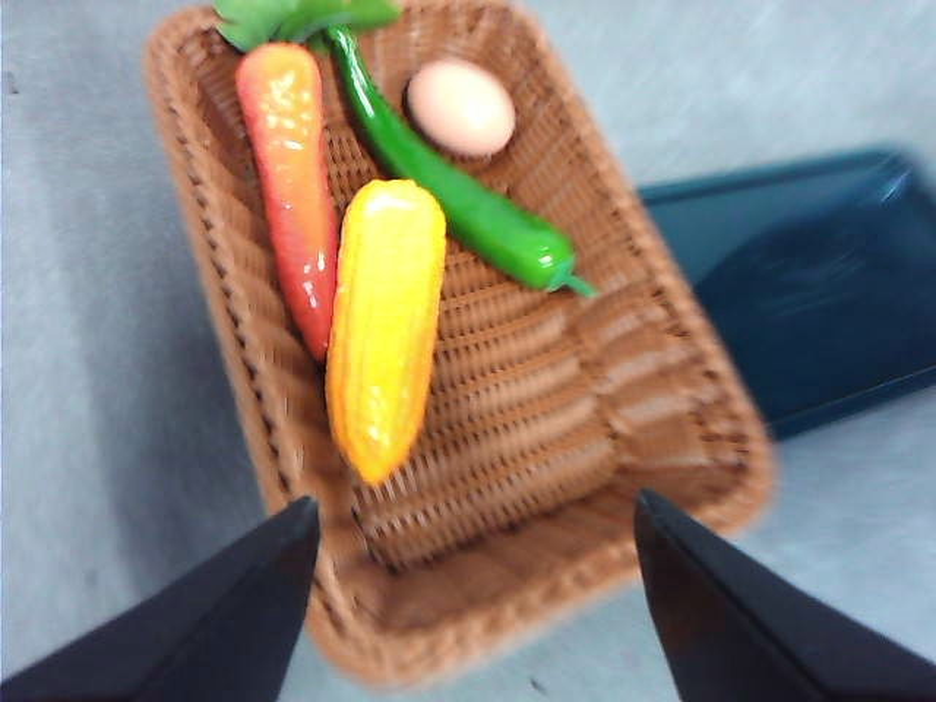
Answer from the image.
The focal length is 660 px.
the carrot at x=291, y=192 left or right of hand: left
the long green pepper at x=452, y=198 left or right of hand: left
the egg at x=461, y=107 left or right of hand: left
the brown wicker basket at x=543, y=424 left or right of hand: right
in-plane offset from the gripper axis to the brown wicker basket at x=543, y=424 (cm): right by 3, down by 8
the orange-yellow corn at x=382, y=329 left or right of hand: left
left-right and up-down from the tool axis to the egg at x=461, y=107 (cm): left by 1, up by 7
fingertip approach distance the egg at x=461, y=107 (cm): 26
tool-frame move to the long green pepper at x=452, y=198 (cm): left by 1, up by 3, forward by 23
